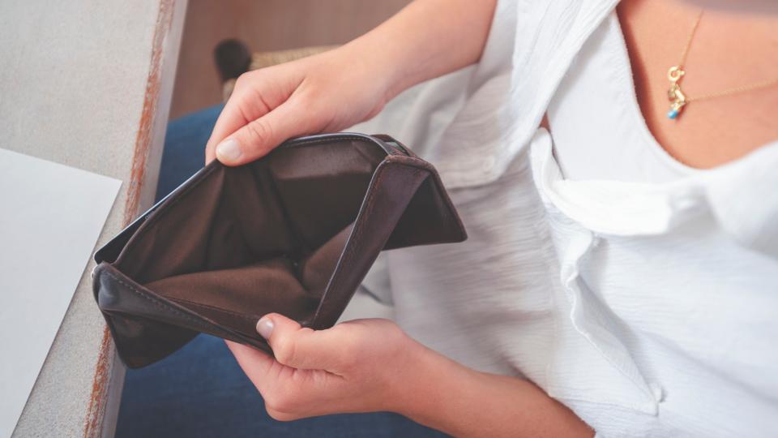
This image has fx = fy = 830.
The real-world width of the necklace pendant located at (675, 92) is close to 9 mm.
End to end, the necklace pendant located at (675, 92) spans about 25 mm.
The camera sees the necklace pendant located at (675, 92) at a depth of 386 mm.
